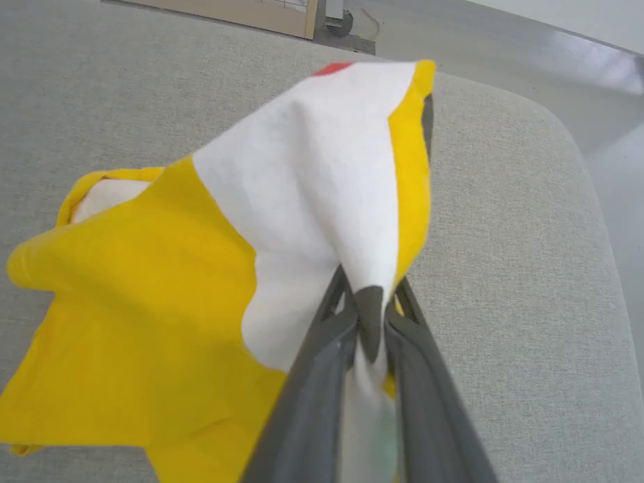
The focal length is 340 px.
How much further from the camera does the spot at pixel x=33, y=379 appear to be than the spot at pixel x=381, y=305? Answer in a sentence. Relative to the spot at pixel x=381, y=305, the spot at pixel x=33, y=379 is further back by 7.9 cm.
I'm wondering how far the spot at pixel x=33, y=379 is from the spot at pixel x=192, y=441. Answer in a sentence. The spot at pixel x=192, y=441 and the spot at pixel x=33, y=379 sit about 7.7 cm from each other.
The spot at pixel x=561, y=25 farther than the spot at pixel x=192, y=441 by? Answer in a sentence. The spot at pixel x=561, y=25 is more remote from the camera than the spot at pixel x=192, y=441 by 70.4 cm.
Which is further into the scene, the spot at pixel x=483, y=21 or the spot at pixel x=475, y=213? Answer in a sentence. Between the spot at pixel x=483, y=21 and the spot at pixel x=475, y=213, the one lying at greater depth is the spot at pixel x=483, y=21.
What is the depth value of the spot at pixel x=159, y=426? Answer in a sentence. The estimated depth of the spot at pixel x=159, y=426 from the camera is 14.8 cm.
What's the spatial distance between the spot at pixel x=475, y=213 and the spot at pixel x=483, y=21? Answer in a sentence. A straight line from the spot at pixel x=475, y=213 to the spot at pixel x=483, y=21 would be 98.4 cm long.
